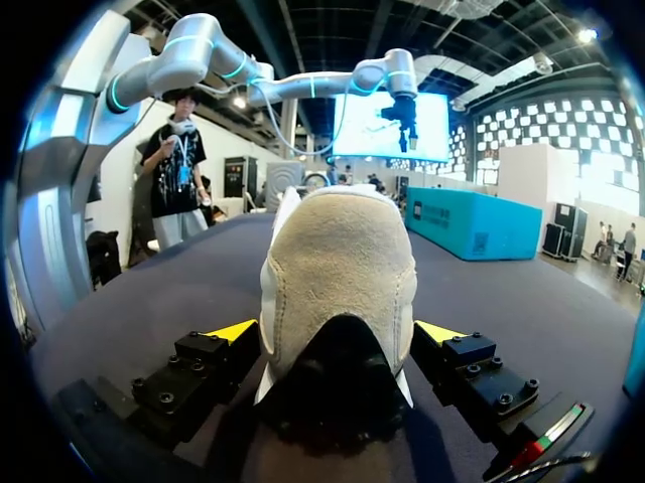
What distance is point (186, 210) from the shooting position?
1.17 m

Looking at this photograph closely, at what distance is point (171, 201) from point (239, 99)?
5158 mm

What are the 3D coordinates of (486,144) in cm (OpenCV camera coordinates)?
(434.3, -299.5, 448.6)

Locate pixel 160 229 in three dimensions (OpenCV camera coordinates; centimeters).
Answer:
(-112.1, -11.2, 100.9)

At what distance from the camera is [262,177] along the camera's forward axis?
5.00 metres

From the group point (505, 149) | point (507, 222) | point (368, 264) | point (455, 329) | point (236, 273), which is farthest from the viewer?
point (505, 149)

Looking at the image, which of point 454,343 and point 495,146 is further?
point 495,146

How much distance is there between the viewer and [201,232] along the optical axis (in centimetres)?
50.6

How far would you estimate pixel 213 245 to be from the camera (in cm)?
41.1

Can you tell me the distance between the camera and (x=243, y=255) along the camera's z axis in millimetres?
359

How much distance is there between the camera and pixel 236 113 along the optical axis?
4492mm

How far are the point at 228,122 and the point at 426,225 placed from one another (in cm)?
603.4

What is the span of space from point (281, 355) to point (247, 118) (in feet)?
21.52

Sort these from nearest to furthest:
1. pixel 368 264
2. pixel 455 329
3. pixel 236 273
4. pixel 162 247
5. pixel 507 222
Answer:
pixel 368 264 < pixel 455 329 < pixel 236 273 < pixel 507 222 < pixel 162 247

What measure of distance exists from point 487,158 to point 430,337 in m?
6.70

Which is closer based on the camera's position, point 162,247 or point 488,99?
point 162,247

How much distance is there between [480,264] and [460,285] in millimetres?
140

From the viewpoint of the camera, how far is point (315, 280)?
0.07m

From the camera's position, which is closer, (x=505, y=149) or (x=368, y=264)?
(x=368, y=264)

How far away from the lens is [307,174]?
325.5 cm

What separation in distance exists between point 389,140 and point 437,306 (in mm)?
1698

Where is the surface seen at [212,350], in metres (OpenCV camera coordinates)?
(-0.049, 0.041, 0.066)

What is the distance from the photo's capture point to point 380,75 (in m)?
0.52
